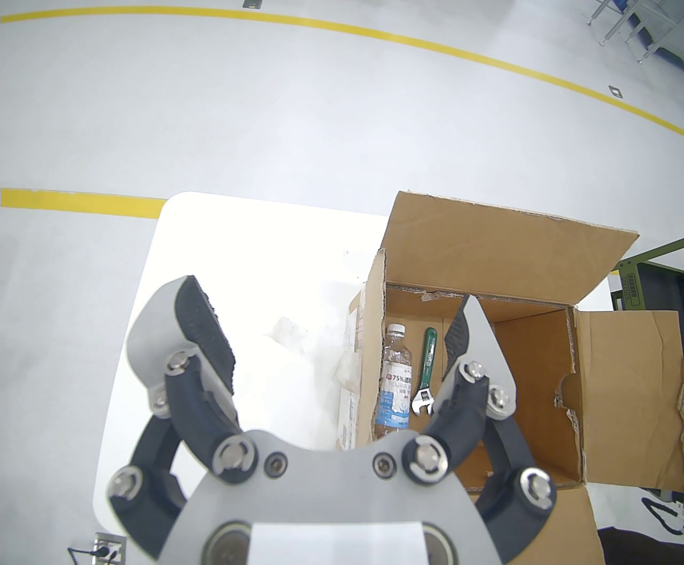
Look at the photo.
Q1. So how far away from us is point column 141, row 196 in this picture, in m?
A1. 1.118 m

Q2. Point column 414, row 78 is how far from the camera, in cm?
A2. 150.3 cm

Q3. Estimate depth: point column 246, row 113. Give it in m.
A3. 1.292 m

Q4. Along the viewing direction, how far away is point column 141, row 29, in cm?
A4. 136.1 cm

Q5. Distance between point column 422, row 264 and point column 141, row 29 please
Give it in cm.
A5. 223.1 cm

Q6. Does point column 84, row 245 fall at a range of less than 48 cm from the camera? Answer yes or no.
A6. No

